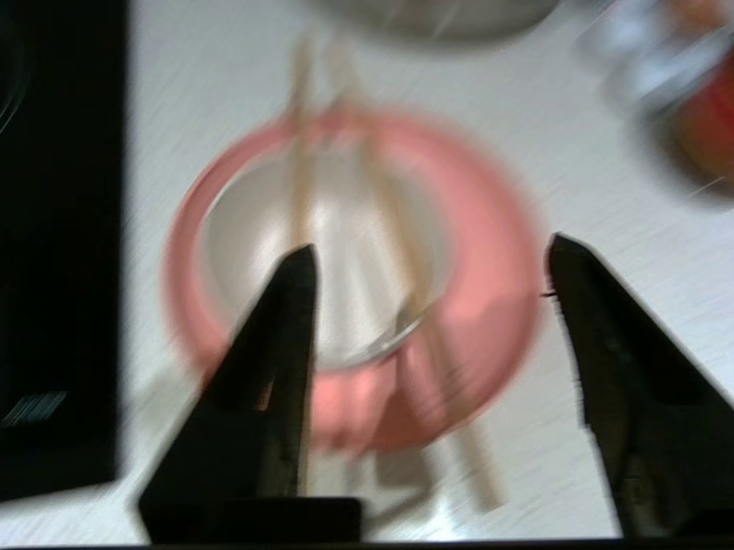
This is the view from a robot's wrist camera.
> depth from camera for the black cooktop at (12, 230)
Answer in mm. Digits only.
273
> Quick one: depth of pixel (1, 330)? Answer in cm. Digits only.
25.2
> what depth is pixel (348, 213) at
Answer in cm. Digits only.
29.0
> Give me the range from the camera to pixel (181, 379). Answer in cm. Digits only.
25.1
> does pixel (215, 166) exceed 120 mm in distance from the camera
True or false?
true
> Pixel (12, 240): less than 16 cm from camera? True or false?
false
